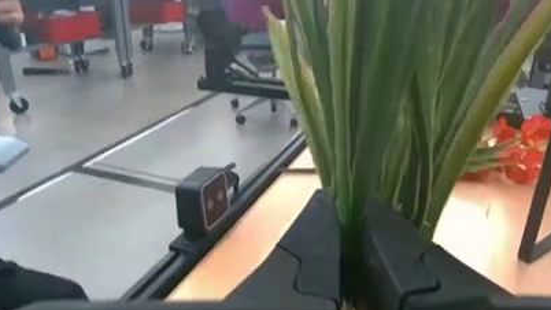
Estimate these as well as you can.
The estimated depth of point column 99, row 179 from the camera is 226 centimeters.
The estimated depth of point column 119, row 228 from the camera is 186 centimeters.
The estimated depth of point column 470, row 217 from the camera is 44 centimeters.
The estimated depth of point column 91, row 168 from the camera is 237 centimeters.
The estimated depth of point column 130, row 14 from the camera is 426 centimeters.
The estimated depth of point column 59, row 18 from the camera is 353 centimeters.
